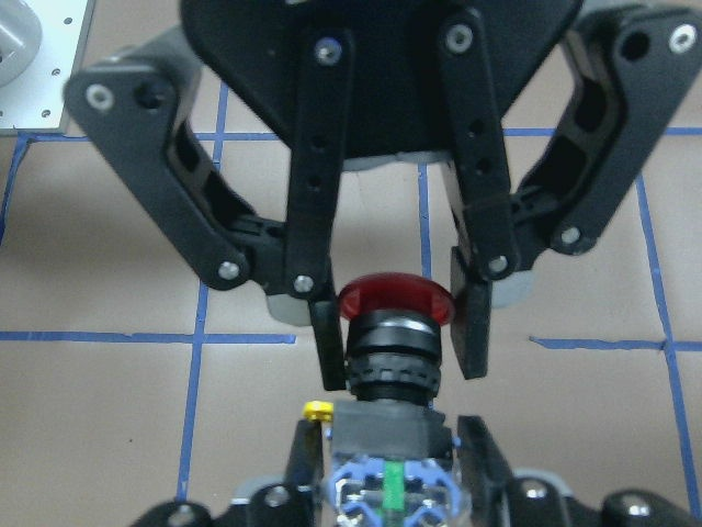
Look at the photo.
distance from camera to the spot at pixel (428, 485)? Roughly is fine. 13 cm
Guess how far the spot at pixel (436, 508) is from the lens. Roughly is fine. 13 cm
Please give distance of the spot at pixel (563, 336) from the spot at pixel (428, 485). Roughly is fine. 42 cm
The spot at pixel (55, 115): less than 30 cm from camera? no
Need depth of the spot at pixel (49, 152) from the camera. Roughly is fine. 61 cm
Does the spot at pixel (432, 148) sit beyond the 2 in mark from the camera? yes
